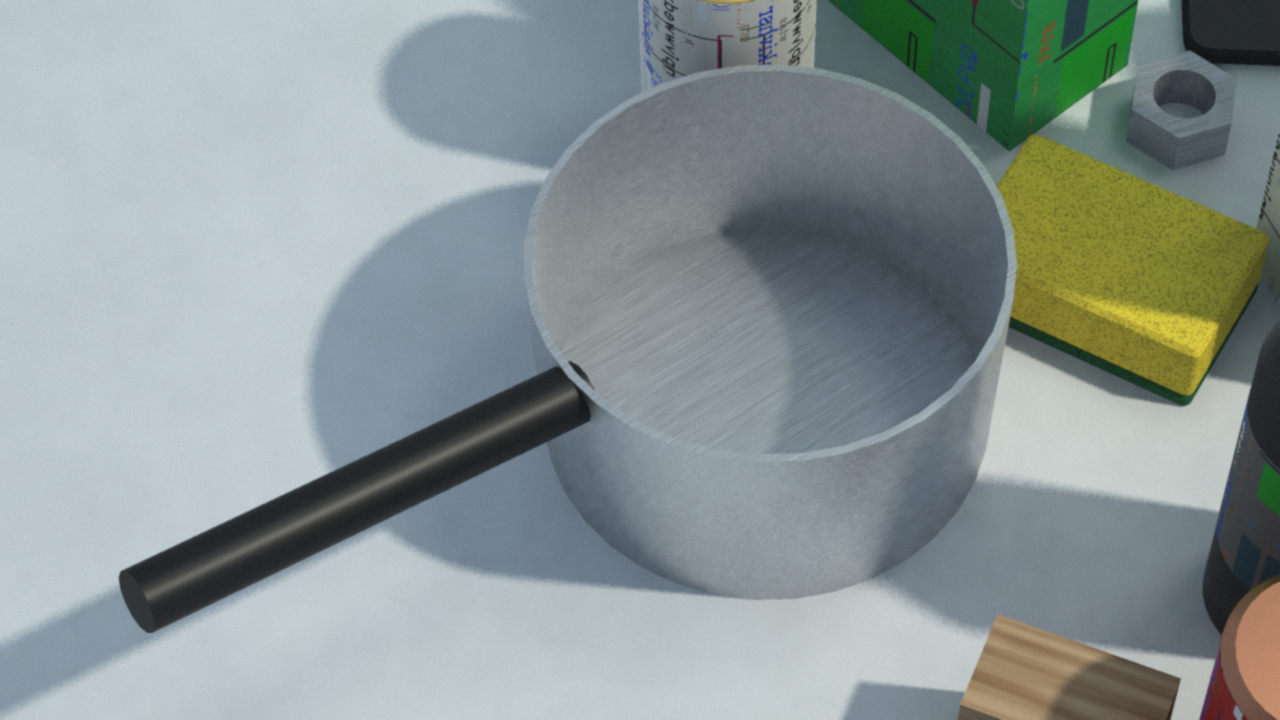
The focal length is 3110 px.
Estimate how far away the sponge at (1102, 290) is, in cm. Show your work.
True span ≈ 7.1 cm
Edge pixels: (1073, 356), (1151, 183)
Span in pixels = √((1151 - 1073)² + (356 - 183)²) = 190 px
Depth = focal length · true span / span in pixels = 3110 · 7.1 / 190 = 116.2 cm
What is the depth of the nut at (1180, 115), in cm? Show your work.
True span ≈ 4.8 cm
Edge pixels: (1173, 169), (1190, 51)
Span in pixels = √((1190 - 1173)² + (169 - 51)²) = 119 px
Depth = focal length · true span / span in pixels = 3110 · 4.8 / 119 = 125.4 cm
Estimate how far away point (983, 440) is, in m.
1.11
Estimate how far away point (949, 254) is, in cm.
114.3
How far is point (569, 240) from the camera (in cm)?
112.8
